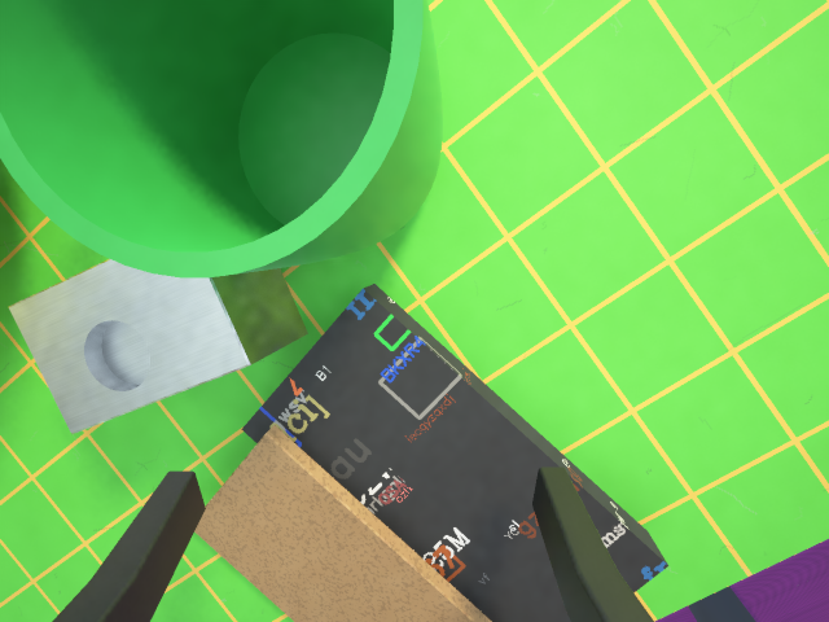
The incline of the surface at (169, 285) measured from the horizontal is 0 deg.
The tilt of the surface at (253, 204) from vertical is 6 deg.
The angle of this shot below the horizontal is 78 deg.
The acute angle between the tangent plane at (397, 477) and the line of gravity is 90 deg.
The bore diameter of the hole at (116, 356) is 0.8 inches.
